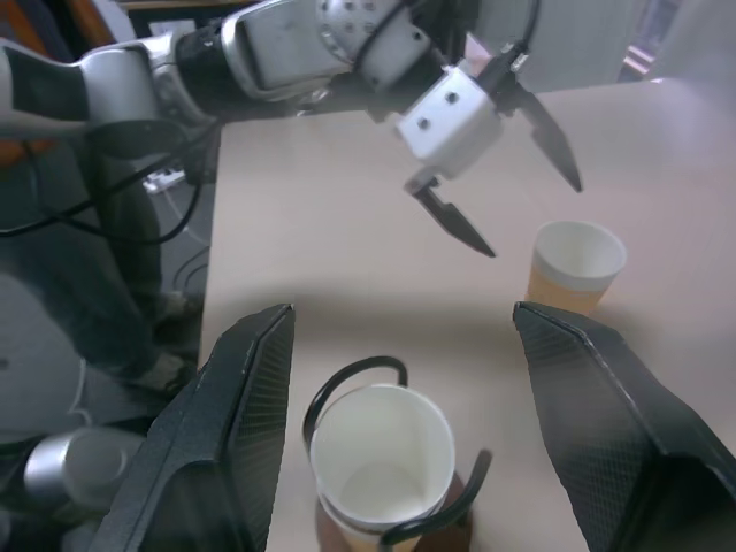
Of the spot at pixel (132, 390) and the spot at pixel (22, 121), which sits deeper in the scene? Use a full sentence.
Seen from the camera, of the spot at pixel (132, 390) and the spot at pixel (22, 121) the further one is the spot at pixel (132, 390).
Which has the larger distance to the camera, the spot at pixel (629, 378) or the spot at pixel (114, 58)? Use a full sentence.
Of the spot at pixel (629, 378) and the spot at pixel (114, 58), the more distant from the viewpoint is the spot at pixel (114, 58).
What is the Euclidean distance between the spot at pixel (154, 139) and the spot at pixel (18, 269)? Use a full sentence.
The actual distance between the spot at pixel (154, 139) and the spot at pixel (18, 269) is close to 70.5cm.
